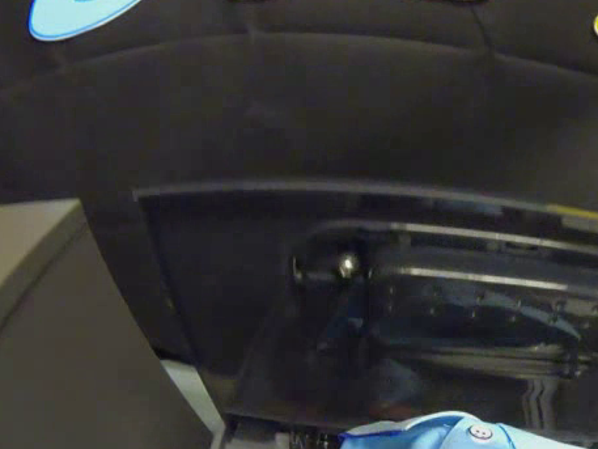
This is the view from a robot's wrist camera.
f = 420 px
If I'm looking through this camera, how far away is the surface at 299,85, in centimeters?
That's 60 centimeters.
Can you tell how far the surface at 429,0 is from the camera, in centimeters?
Around 48 centimeters.
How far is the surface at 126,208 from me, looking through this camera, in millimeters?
Close to 765 millimeters.
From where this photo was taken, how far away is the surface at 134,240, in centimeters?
Maybe 81 centimeters.
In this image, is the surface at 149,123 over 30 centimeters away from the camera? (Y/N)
Y
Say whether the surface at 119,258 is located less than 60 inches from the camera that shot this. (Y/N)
Y
